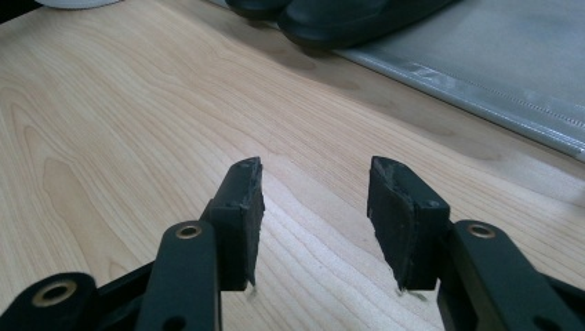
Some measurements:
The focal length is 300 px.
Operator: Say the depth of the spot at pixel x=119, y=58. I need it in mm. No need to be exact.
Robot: About 328 mm
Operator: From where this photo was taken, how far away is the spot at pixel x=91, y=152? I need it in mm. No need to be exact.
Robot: About 247 mm
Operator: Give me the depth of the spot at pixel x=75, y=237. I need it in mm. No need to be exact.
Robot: About 200 mm
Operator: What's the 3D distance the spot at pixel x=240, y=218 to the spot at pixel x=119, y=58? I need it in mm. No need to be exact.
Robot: About 338 mm
